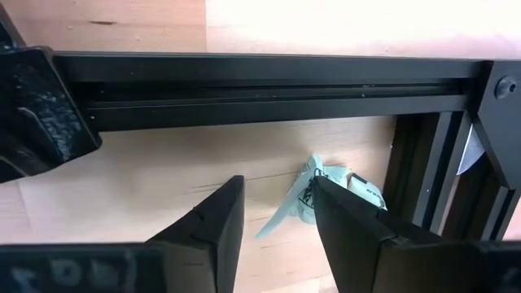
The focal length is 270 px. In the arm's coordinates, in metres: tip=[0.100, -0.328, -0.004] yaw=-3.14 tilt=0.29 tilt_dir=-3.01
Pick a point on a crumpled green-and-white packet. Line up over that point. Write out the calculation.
Crumpled green-and-white packet: pixel (299, 208)
Spot straight below the gripper: (278, 183)
Error right in the image: about 0.010 m
Error up in the image: about -0.014 m
Image right, in the arm's axes = (cos(yaw), sin(yaw)) = (cos(-3.14), sin(-3.14)) = (-1.000, -0.002)
Image up, in the arm's axes = (-sin(yaw), cos(yaw)) = (0.002, -1.000)
Move = error right * image right + error up * image up = 0.010 * (-1.000, -0.002) + (-0.014) * (0.002, -1.000) = (-0.010, 0.014) m
Goal = tip + move = (0.100, -0.328) + (-0.010, 0.014) = (0.090, -0.314) m
Length of the move = sqrt((-0.010)^2 + 0.014^2) = 0.017 m
Lined up before the move (within 0.02 m)? 0.017 < 0.02, so yes
